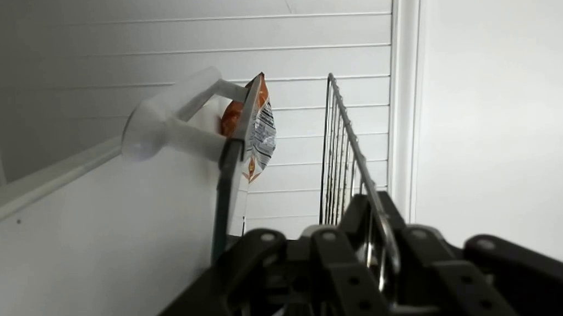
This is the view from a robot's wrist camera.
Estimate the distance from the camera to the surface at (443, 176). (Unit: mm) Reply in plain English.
Somewhere near 1185 millimetres.
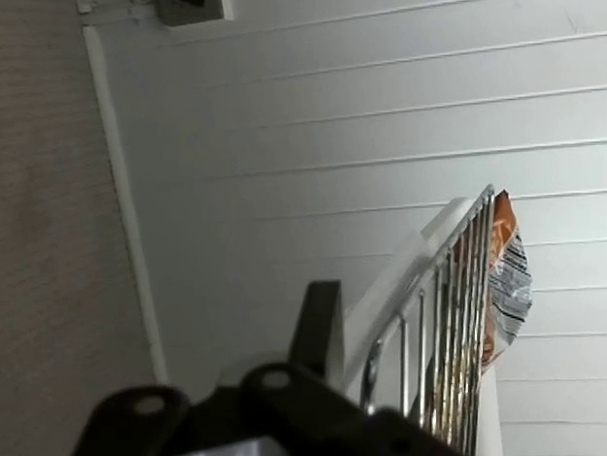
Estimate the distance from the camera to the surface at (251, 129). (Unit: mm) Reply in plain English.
Somewhere near 1308 millimetres.
